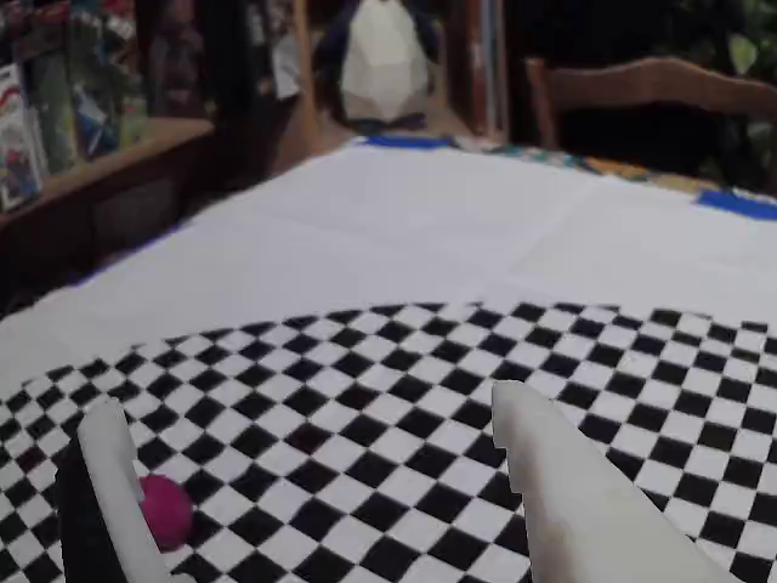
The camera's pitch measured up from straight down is 61 degrees.
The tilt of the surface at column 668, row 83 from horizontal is 89 degrees.
